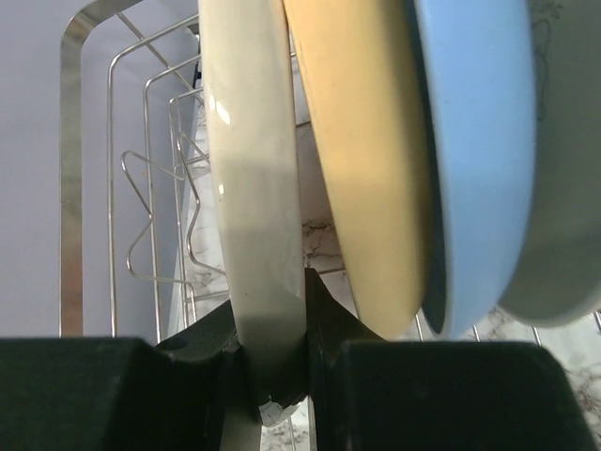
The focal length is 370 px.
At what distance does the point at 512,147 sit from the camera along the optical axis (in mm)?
66

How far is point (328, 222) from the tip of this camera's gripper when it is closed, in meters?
0.13

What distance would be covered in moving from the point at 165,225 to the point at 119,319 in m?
0.08

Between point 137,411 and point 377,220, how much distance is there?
55mm

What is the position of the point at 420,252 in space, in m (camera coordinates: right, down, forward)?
(0.027, 0.005, 0.085)

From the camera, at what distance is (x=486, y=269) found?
8.1cm

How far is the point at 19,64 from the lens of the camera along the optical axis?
224 millimetres

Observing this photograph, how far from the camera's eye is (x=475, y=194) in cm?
7.0

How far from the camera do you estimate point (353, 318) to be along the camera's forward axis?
9.3cm

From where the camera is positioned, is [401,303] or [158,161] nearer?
[401,303]

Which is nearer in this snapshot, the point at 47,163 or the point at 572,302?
the point at 572,302

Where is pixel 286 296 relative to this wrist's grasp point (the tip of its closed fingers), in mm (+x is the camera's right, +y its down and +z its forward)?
(3, -4, -69)

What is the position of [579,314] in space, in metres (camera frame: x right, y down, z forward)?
(0.076, 0.023, 0.100)

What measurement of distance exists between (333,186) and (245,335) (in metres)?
0.04

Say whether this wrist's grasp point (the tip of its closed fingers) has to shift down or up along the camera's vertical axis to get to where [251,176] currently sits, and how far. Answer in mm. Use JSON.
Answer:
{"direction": "up", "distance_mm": 29}

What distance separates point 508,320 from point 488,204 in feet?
0.61

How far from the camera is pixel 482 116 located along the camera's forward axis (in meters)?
0.06

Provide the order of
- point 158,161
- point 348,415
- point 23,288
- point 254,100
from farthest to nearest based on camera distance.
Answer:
point 158,161 > point 23,288 > point 254,100 > point 348,415

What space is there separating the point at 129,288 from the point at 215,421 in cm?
26.3

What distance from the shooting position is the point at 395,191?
0.07 metres

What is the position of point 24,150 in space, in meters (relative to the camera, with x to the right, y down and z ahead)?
(-0.174, -0.049, 0.227)

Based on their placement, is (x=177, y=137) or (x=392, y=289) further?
(x=177, y=137)

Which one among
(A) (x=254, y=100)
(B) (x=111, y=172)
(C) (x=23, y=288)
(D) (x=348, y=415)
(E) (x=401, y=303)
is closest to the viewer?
(D) (x=348, y=415)

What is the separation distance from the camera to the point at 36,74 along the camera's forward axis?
23.4 centimetres

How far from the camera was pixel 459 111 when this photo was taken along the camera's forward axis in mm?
63

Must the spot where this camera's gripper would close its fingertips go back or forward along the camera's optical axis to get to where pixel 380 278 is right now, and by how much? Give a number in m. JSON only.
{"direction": "back", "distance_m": 0.063}

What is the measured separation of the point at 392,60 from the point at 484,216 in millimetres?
35
